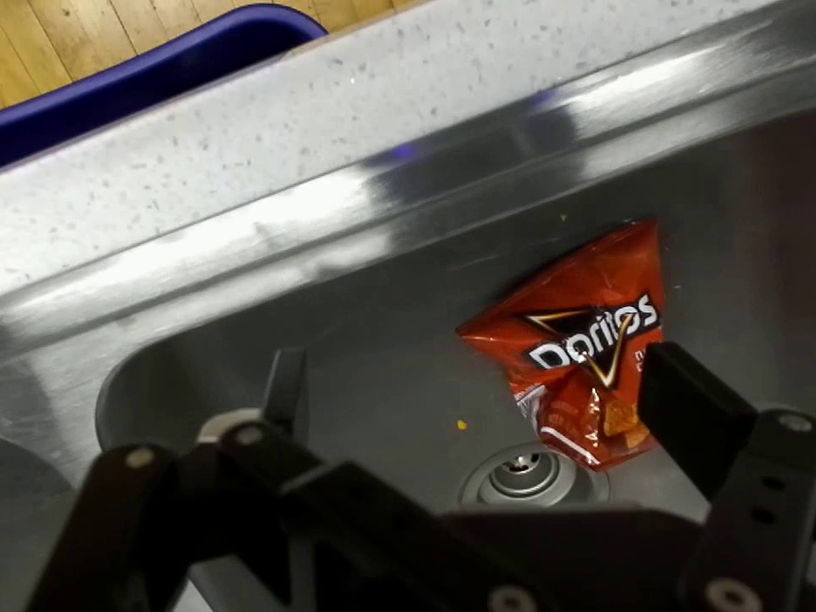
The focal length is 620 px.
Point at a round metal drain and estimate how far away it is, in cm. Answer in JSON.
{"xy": [526, 474], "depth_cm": 47.9}
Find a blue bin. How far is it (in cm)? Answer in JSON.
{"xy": [258, 31], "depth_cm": 54.1}
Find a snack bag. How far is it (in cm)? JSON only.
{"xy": [568, 332], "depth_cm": 34.0}
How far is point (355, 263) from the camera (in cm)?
23.5
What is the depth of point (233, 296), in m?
0.24
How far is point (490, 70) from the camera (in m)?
0.21
